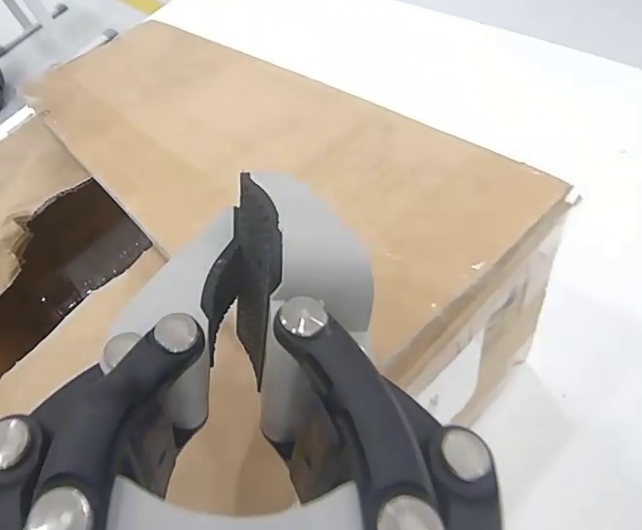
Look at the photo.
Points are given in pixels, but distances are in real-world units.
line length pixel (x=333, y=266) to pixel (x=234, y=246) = 0.03 m
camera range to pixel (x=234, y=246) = 0.11 m
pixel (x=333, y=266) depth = 0.10 m
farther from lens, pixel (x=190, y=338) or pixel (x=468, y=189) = pixel (x=468, y=189)
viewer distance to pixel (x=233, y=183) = 0.20 m
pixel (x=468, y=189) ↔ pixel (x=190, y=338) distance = 0.12 m
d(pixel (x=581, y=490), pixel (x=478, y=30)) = 0.40 m
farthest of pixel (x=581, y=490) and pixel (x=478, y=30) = pixel (x=478, y=30)
